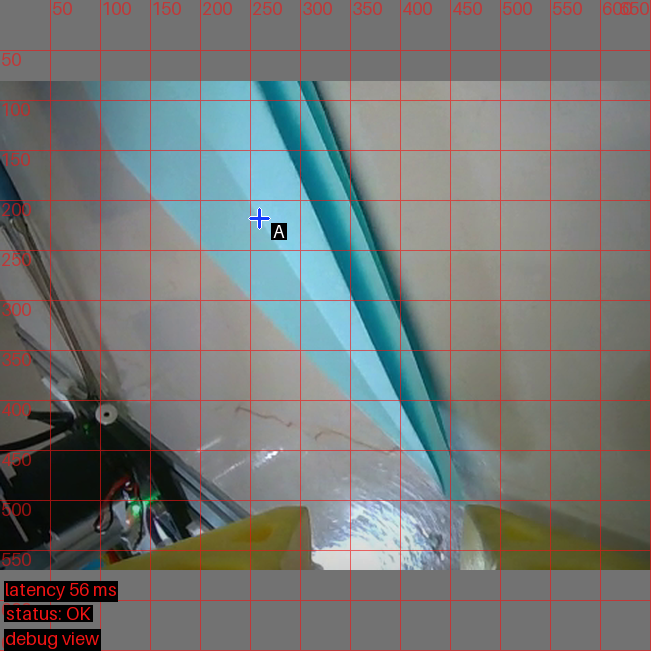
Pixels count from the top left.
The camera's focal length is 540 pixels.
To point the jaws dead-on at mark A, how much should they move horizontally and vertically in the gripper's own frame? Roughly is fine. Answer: Left 0.03 metres, up 0.05 metres
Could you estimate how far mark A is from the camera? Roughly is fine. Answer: Approximately 0.11 metres
